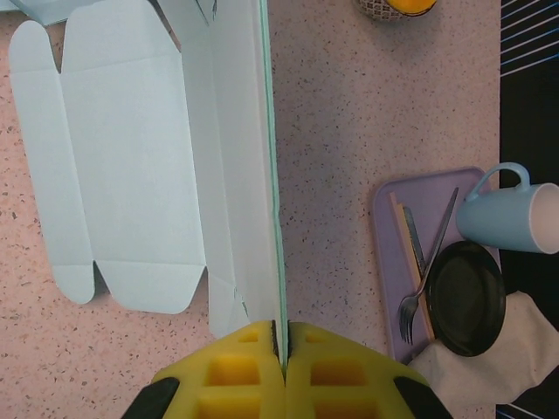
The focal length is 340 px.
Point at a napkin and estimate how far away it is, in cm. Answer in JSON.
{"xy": [522, 355], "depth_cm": 45.4}
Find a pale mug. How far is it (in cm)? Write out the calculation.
Location: (511, 218)
Endpoints: (506, 248), (513, 163)
Span in the image = √((513 − 506)² + (248 − 163)²) = 85 px
Physical span ≈ 10.5 cm
Depth = focal length × physical span / span in the image = 340 × 10.5 / 85 = 42.0 cm
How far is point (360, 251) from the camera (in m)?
0.408
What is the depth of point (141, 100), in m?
0.221
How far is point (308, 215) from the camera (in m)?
0.379
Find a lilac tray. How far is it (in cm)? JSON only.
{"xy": [425, 194], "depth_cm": 45.1}
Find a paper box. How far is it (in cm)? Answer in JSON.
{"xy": [150, 143], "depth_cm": 22.5}
